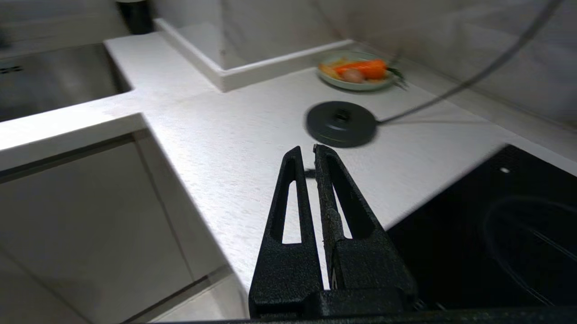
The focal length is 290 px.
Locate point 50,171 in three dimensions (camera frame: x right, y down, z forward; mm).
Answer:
(-463, 17, 552)

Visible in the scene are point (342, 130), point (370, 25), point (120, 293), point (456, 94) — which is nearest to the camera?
point (342, 130)

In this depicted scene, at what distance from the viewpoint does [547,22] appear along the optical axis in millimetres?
465

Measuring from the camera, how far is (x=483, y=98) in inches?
22.82

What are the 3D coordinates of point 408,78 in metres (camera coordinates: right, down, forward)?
(0.270, -0.195, 0.667)

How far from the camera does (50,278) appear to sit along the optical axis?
0.691m

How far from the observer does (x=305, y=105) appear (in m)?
0.608

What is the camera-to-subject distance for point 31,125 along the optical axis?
1.753ft

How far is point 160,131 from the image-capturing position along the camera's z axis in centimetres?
53.3

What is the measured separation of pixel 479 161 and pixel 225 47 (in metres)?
0.523

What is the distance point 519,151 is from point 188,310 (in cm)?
110.9

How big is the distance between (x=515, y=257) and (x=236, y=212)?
0.354 m

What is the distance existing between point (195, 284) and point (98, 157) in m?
0.670

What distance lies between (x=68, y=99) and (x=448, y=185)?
3.498ft

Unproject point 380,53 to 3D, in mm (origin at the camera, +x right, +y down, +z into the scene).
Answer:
(231, -283, 749)

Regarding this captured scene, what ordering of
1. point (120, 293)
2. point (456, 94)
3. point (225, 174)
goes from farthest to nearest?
1. point (120, 293)
2. point (456, 94)
3. point (225, 174)

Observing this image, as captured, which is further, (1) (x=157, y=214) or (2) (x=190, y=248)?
(2) (x=190, y=248)

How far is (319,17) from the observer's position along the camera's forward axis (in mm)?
699

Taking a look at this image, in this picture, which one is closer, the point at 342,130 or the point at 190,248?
the point at 342,130

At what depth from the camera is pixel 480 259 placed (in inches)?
13.72

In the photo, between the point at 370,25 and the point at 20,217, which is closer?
the point at 20,217

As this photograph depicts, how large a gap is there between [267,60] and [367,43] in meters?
0.288

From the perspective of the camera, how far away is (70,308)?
78.4 centimetres
